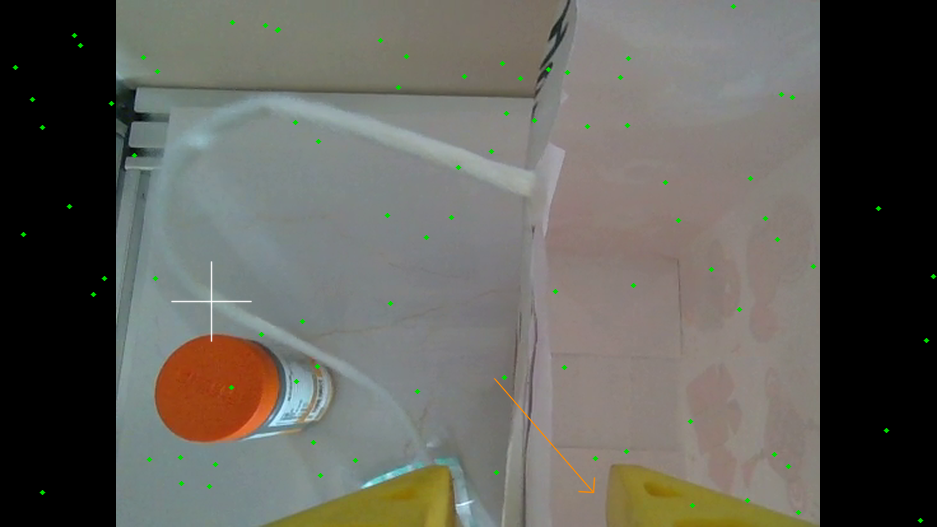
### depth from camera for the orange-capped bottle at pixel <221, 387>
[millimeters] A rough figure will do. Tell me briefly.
Maybe 237 mm.

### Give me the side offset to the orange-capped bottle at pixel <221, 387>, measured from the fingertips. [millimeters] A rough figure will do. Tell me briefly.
146 mm to the left.

